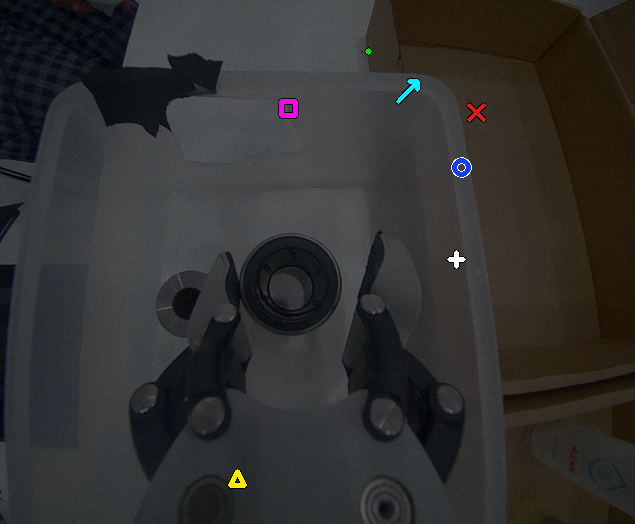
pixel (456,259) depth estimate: 0.104 meters
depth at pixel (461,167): 0.106 meters
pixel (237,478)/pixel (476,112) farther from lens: Pixel (476,112)
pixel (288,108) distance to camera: 0.123 meters
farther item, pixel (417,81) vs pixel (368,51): Pixel (368,51)
